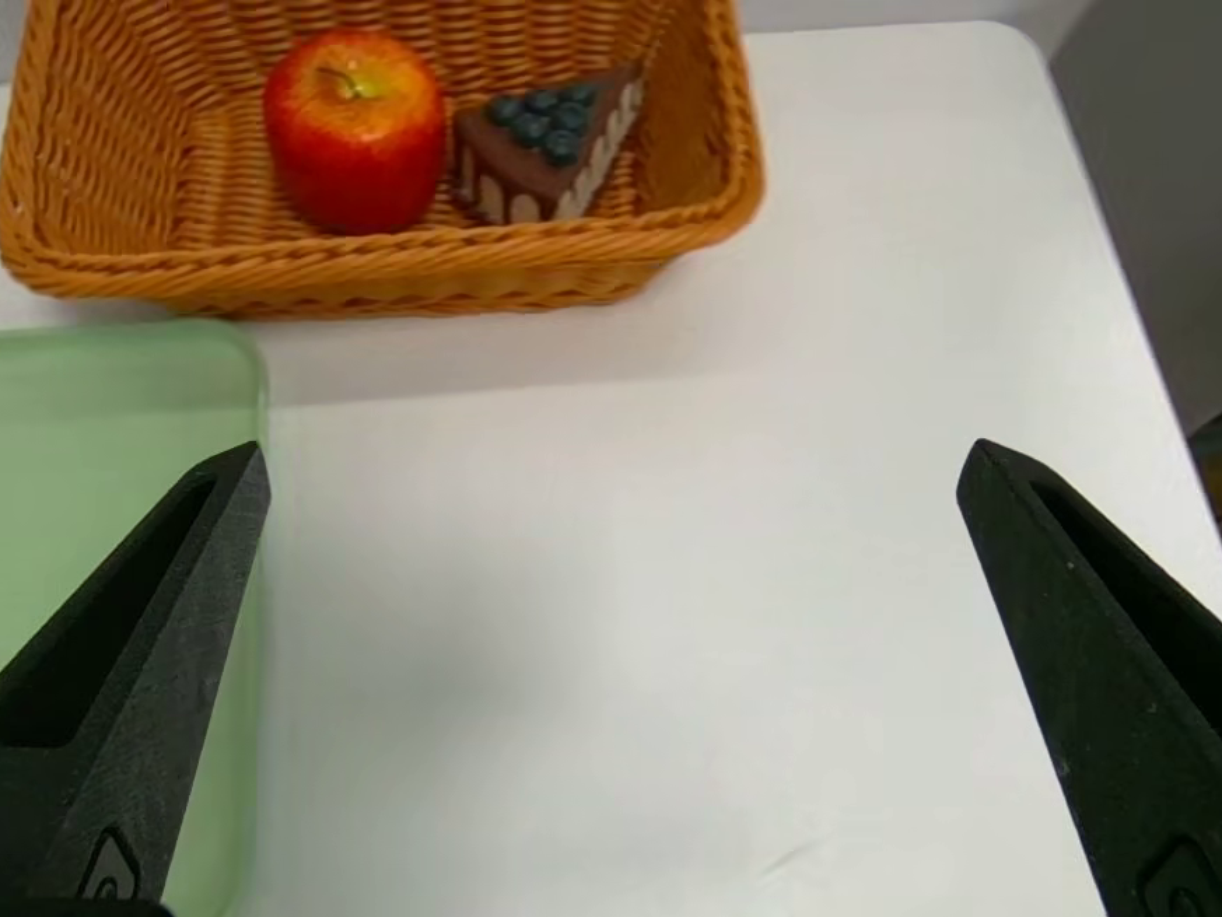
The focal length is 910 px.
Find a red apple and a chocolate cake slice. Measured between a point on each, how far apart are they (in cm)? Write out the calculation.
Red apple: pixel (353, 100), depth ≈ 36.7 cm
Chocolate cake slice: pixel (541, 137), depth ≈ 38.3 cm
Offset across the image ≈ 7.7 cm
Depth offset = 38.3 − 36.7 = 1.6 cm
Total distance = √(offset across the image² + depth offset²) = √(7.7² + 1.6²) = 7.9 cm
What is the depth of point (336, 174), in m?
0.37
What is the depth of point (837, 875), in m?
0.33
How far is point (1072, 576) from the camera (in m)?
0.09
